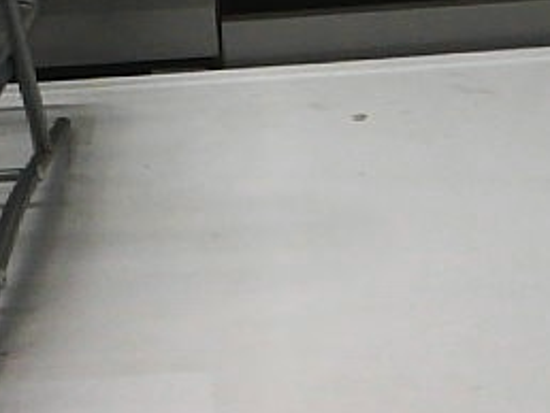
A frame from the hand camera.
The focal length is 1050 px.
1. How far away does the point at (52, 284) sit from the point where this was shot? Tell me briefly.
47.6 cm or so.
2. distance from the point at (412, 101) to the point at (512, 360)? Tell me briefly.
25.1 cm or so.
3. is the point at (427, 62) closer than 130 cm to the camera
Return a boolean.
True
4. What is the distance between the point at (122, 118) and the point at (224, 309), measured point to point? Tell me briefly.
21.9 cm
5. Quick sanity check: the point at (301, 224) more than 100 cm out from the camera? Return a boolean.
False
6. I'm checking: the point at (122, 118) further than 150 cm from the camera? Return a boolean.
False
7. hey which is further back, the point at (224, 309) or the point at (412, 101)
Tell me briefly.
The farther one is the point at (412, 101).
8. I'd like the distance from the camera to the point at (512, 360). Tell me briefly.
Estimated at 41.3 cm.
